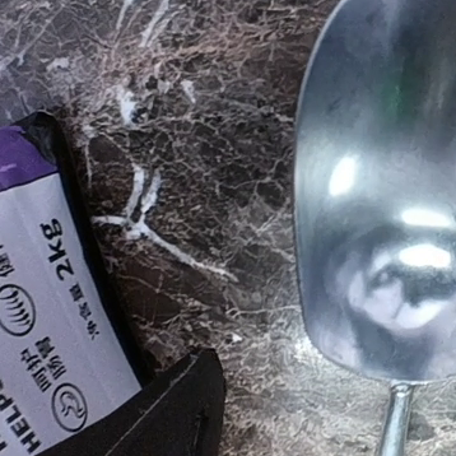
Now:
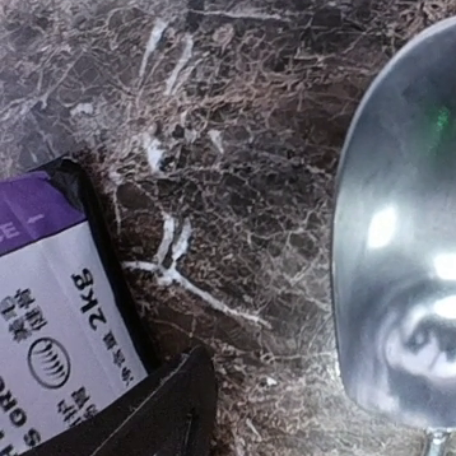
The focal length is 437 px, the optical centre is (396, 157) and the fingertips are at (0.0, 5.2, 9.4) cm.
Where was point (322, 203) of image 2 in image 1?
[289, 152]
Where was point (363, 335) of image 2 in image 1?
[327, 283]
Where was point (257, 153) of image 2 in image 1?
[228, 102]
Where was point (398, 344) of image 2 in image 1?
[362, 293]
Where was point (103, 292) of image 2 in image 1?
[72, 244]
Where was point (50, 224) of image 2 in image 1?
[22, 174]
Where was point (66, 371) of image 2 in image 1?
[32, 319]
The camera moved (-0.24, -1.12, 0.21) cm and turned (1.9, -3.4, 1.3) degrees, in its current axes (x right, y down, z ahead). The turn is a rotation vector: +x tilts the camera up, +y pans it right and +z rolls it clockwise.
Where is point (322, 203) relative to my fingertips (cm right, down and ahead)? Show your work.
Same point in image 1: (289, 152)
Lens distortion: small
With the camera's turn undone = (289, 152) rotated by (-1.9, 3.4, -1.3) degrees = (316, 169)
Shift in y = 169 - 203 = -34 px
Pixels from centre = 169 - 157 = 12 px
Depth = (focal length * move down - pixels from centre * move ahead) / shift = (437 * (-1.12) - 12 * 0.21) / (-34) = (-489.44 - 2.52) / (-34) = -491.96 / (-34) = 14.5 cm
Right of the camera = (x - centre x) * depth / focal length = (322 - 396) * 14.5 / 437 = -2.5 cm
Down from the camera = (y - centre y) * depth / focal length = (203 - 157) * 14.5 / 437 = 1.5 cm
From the fingertips = (right, down, depth) - fingertips = (-2.5, 1.5, 14.5) - (0.0, 5.2, 9.4) = (-2.5, -3.7, 5.1) cm
Between the fingers? no
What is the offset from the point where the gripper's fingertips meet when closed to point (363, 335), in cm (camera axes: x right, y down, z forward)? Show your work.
Same point in image 1: (327, 283)
Lens distortion: too large to triangulate
Depth: about 9.2 cm
Right of the camera: about -0.7 cm
Down from the camera: about 4.0 cm
From the fingertips = (right, down, depth) - fingertips = (-0.7, 4.0, 9.2) - (0.0, 5.2, 9.4) = (-0.7, -1.2, -0.2) cm
Between the fingers? maybe
